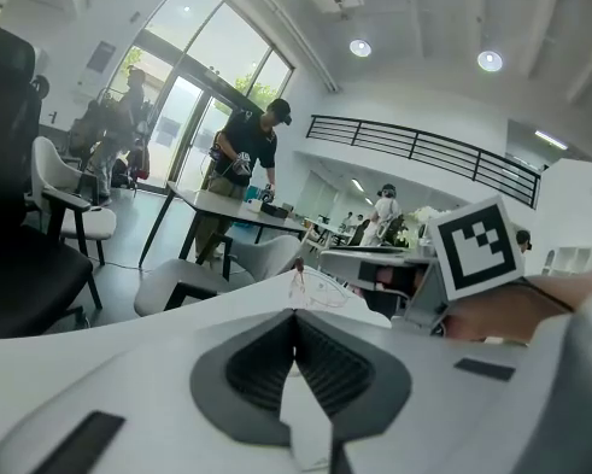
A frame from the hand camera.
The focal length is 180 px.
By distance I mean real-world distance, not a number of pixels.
pixel (x=236, y=189) to pixel (x=414, y=110) dist:
454 centimeters
pixel (x=344, y=79) observed depth:
408 centimeters
pixel (x=297, y=158) range from camera:
494 centimeters
pixel (x=280, y=136) rearward offset from pixel (x=177, y=175):
111 centimeters
nearer item, pixel (x=414, y=110) vs pixel (x=236, y=189):
Pixel (x=236, y=189)
dist pixel (x=280, y=136) to pixel (x=388, y=314):
478 centimeters
